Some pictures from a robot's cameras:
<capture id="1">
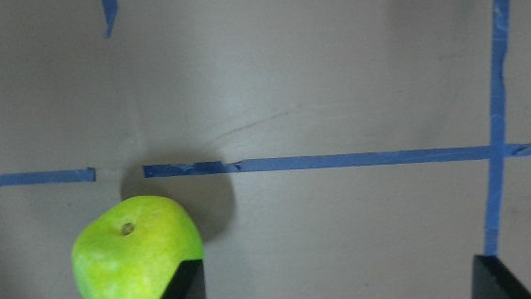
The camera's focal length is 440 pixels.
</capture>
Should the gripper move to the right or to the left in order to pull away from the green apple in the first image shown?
right
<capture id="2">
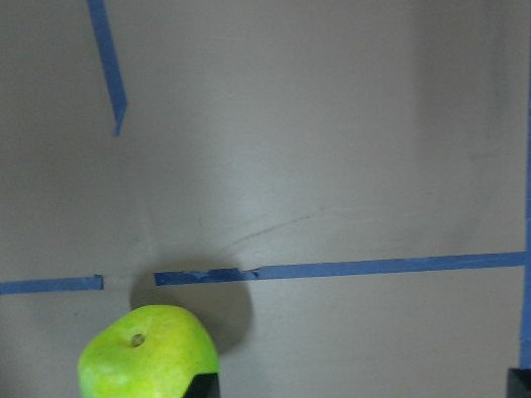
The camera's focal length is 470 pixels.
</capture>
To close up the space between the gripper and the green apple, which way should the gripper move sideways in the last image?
left
